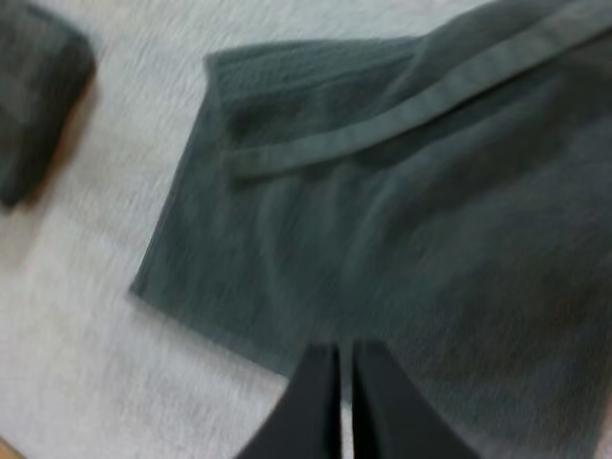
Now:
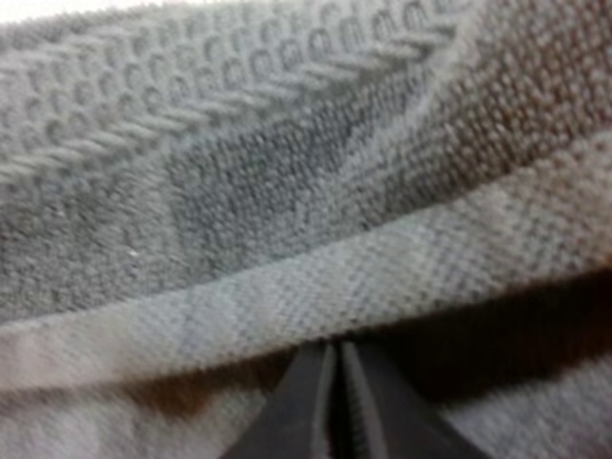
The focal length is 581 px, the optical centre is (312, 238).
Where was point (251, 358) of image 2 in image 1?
[342, 153]
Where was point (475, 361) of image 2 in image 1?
[417, 145]
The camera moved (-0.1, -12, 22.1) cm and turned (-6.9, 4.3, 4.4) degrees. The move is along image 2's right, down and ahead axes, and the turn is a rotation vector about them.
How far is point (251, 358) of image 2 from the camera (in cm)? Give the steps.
Same point in image 1: (342, 153)
Lens distortion: small
With the camera's turn undone = (342, 153) rotated by (6.9, -4.3, -4.4) degrees = (289, 80)
Disparity in y = 80 − 358 = -278 px
Pixels from centre = 80 − 238 = -158 px
Depth = (focal length × move down − pixels from centre × move ahead) ÷ disparity = (581 × (-12) − (-158) × 22.1) ÷ (-278) = (-6972 − (-3491.8)) ÷ (-278) = -3480.2 ÷ (-278) = 12.5 cm
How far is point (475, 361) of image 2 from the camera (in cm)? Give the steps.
Same point in image 1: (417, 145)
Lens distortion: small
With the camera's turn undone = (417, 145) rotated by (6.9, -4.3, -4.4) degrees = (365, 67)
Disparity in y = 67 − 361 = -294 px
Pixels from centre = 67 − 238 = -171 px
Depth = (focal length × move down − pixels from centre × move ahead) ÷ disparity = (581 × (-12) − (-171) × 22.1) ÷ (-294) = (-6972 − (-3779.1)) ÷ (-294) = -3192.9 ÷ (-294) = 10.9 cm
